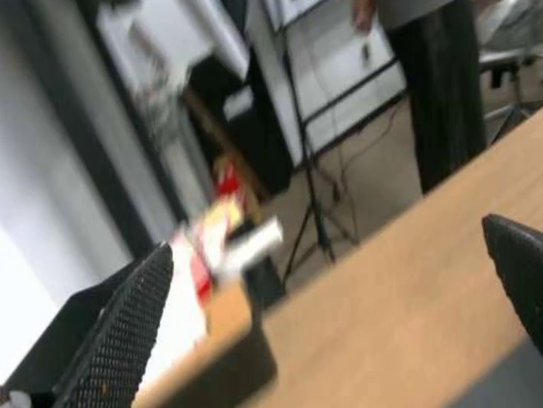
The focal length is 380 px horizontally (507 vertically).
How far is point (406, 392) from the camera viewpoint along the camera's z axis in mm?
379

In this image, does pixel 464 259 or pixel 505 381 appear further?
pixel 464 259

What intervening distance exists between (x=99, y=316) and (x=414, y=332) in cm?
40.3

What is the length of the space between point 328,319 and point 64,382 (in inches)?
17.15

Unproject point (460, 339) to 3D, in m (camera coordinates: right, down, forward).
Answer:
(0.206, 0.110, 0.394)

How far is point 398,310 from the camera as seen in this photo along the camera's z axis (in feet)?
1.481

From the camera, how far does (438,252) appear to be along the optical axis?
1.602 feet

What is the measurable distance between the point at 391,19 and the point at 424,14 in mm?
93

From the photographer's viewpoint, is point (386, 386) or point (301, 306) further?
point (301, 306)

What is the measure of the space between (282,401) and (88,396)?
385mm

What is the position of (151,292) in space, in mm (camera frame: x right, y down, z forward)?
(-34, 19, 109)

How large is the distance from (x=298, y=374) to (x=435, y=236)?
0.780 feet

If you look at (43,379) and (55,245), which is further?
(55,245)

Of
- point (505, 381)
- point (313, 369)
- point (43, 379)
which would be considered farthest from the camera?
point (313, 369)

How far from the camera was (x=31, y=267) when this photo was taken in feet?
2.026

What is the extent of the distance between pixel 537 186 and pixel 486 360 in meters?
0.237

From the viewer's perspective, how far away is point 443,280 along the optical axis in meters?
0.454

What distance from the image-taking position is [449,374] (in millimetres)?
373

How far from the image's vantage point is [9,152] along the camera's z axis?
26.25 inches

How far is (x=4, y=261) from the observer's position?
1.942ft

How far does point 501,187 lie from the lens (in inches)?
20.52

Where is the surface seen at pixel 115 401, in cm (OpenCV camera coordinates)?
(-3.6, 3.5, 8.9)

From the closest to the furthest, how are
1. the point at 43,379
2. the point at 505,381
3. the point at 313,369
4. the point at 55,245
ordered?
the point at 43,379 < the point at 505,381 < the point at 313,369 < the point at 55,245
